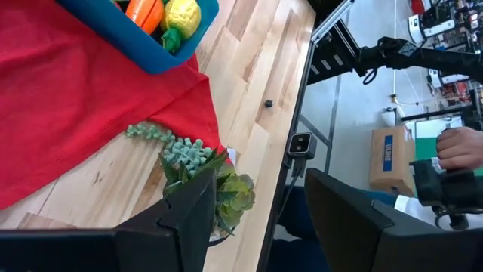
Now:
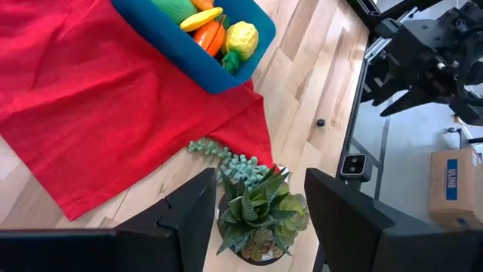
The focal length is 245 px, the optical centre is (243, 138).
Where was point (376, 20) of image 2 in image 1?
[321, 2]
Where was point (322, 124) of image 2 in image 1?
[270, 105]
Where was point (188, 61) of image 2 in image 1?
[120, 37]
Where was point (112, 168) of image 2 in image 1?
[34, 158]
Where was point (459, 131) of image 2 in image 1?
[394, 110]
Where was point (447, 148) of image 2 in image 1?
[385, 126]
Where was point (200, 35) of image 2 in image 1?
[133, 9]
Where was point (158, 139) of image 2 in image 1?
[90, 124]
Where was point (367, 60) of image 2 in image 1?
[313, 42]
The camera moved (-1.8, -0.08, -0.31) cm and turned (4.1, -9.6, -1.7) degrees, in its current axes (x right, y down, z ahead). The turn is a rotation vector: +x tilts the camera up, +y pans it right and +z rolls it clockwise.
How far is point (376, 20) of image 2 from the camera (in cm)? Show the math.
Same point in image 1: (321, 2)
Lens distortion: small
With the camera's turn undone = (321, 2) rotated by (-4.1, 9.6, 1.7) degrees = (369, 18)
Parallax in x = 369 - 376 = -7 px, too small to triangulate
Depth by eye: about 64.6 cm
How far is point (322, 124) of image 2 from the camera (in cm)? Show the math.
Same point in image 1: (270, 105)
Lens distortion: small
With the camera's turn undone = (270, 105) rotated by (-4.1, 9.6, 1.7) degrees = (313, 123)
Parallax in x = 313 - 322 = -9 px, too small to triangulate
Depth by eye: about 46.6 cm
